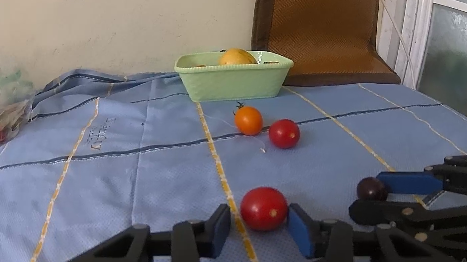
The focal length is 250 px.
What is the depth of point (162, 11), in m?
0.37
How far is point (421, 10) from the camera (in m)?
0.46
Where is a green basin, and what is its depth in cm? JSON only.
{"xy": [232, 81], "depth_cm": 31.9}
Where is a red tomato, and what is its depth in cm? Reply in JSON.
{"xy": [263, 208], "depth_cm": 13.7}
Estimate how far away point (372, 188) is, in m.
0.17
